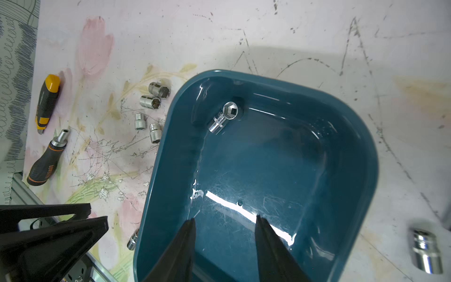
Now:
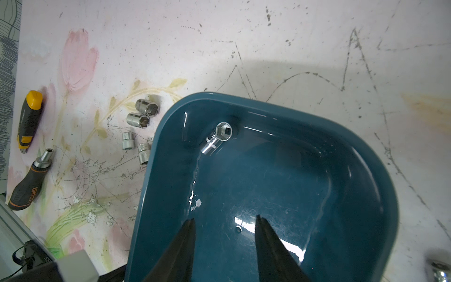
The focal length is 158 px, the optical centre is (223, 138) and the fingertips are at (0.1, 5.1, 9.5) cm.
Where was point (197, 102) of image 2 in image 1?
[208, 79]
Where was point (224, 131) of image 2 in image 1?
[230, 112]
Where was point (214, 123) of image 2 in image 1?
[221, 103]
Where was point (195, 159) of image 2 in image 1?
[202, 138]
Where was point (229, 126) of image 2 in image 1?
[235, 106]
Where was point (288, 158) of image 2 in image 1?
[288, 137]
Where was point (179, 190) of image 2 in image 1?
[187, 167]
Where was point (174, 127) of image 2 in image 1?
[185, 103]
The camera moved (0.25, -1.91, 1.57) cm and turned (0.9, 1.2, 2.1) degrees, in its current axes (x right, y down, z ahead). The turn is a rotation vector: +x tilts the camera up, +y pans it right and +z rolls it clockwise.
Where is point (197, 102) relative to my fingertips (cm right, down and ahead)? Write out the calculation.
Same point in image 1: (208, 79)
Lens distortion: small, but non-square pixels can throw off triangulation
Estimated depth ≈ 12.4 cm
Right of the camera ≈ -2.0 cm
Down from the camera ≈ -2.6 cm
Offset = (right, down, depth) − fingertips = (-2.0, -2.6, 12.4) − (0.1, 5.1, 9.5) = (-2.1, -7.7, 2.9) cm
Would closing now pinch that exact spot? no
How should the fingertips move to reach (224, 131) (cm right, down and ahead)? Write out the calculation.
Same point in image 1: (230, 112)
Lens distortion: small, but non-square pixels can throw off triangulation
Estimated depth ≈ 15.9 cm
Right of the camera = (x − centre x) × depth ÷ focal length = (224 − 223) × 15.9 ÷ 158 = 0.1 cm
Down from the camera = (y − centre y) × depth ÷ focal length = (131 − 138) × 15.9 ÷ 158 = -0.7 cm
Offset = (right, down, depth) − fingertips = (0.1, -0.7, 15.9) − (0.1, 5.1, 9.5) = (0.0, -5.8, 6.4) cm
Would closing now pinch that exact spot? no
